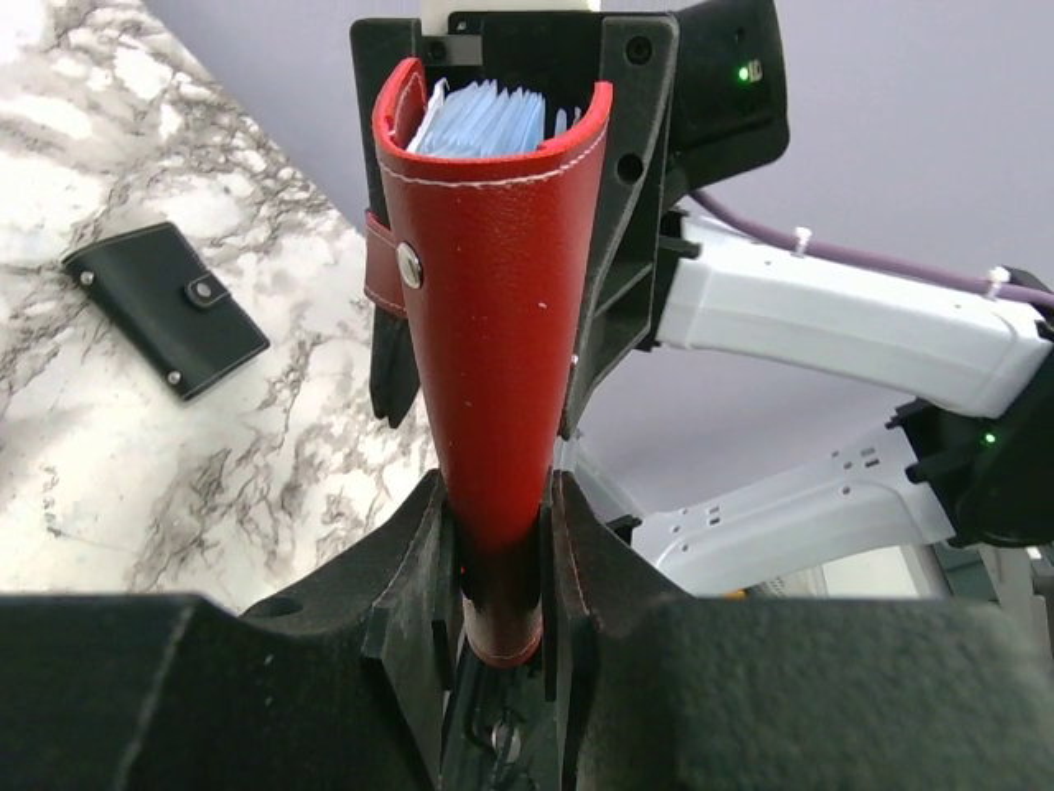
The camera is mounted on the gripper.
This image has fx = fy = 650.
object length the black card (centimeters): 10.4
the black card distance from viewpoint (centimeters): 39.7
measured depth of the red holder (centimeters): 8.5
